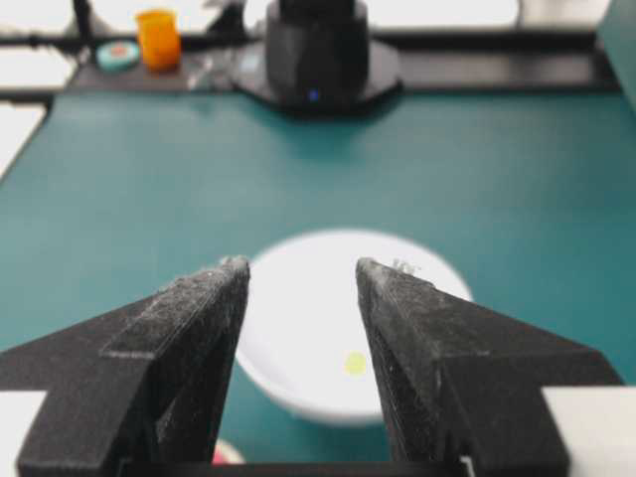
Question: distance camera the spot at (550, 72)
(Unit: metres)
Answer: ~0.828m

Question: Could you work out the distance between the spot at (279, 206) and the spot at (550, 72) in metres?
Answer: ~0.446m

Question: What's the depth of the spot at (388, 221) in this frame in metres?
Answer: ~0.583m

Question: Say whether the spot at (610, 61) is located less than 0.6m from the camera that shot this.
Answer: No

